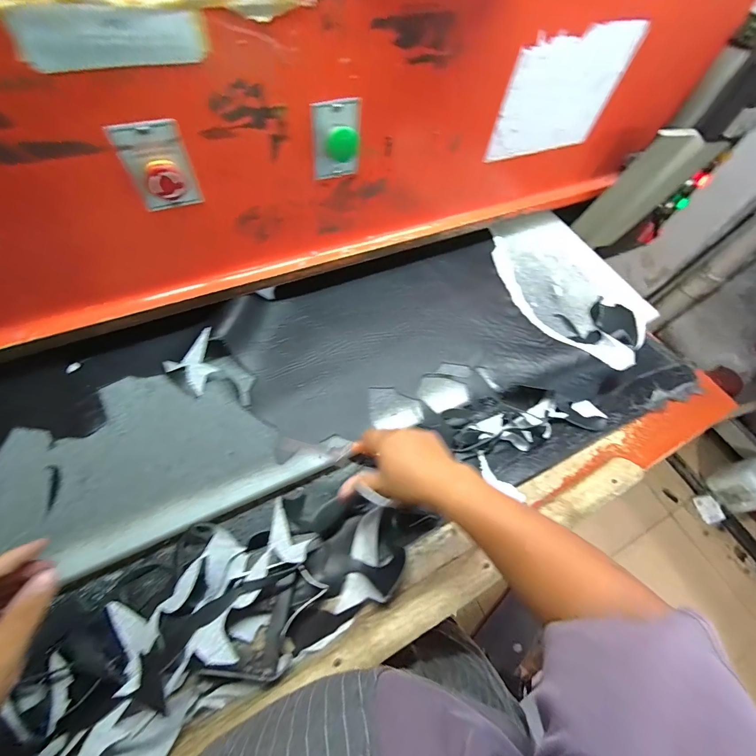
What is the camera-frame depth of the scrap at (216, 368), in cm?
50.3
